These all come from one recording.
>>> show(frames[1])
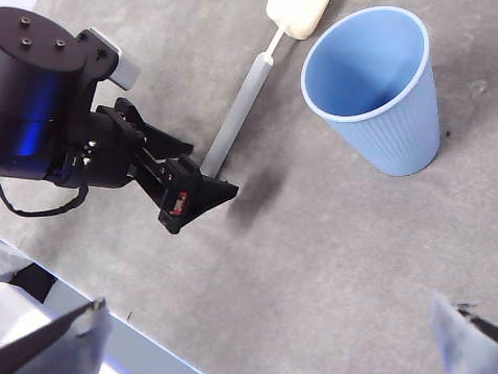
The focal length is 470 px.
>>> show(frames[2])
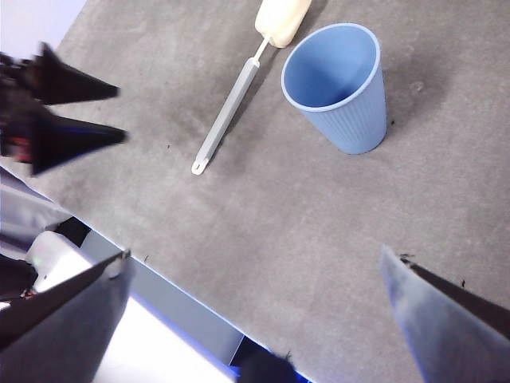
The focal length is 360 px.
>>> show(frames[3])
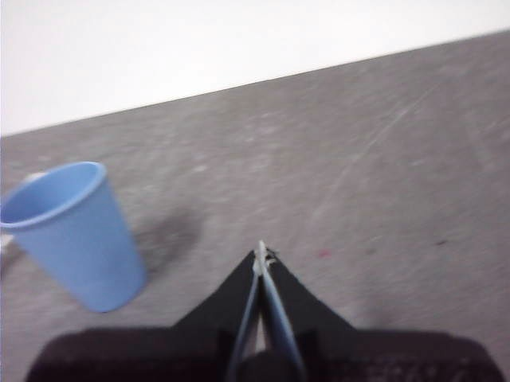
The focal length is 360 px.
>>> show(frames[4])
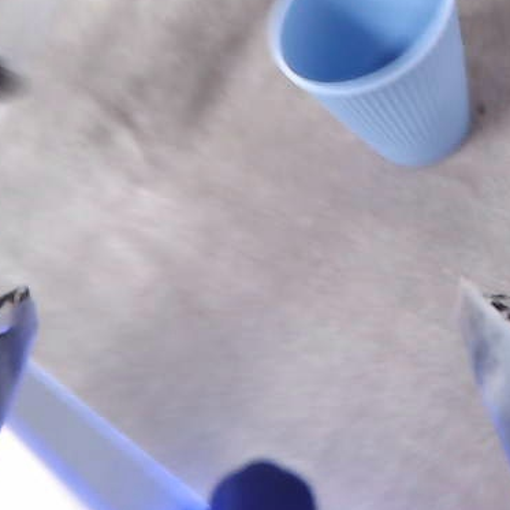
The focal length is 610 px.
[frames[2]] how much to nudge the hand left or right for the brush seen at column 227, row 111 Left: 4.3 cm
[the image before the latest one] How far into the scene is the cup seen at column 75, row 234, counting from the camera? 24.9 cm
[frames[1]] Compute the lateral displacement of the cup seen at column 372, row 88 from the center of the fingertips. Right: 7.5 cm
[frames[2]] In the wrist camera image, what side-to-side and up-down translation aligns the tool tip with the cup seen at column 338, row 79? Right: 7.6 cm, then up: 4.5 cm
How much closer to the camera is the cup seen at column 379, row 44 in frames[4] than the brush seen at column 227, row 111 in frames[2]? 12.6 cm
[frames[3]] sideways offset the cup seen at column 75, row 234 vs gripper Left: 12.8 cm
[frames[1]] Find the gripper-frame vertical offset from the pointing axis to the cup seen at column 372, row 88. Up: 3.6 cm
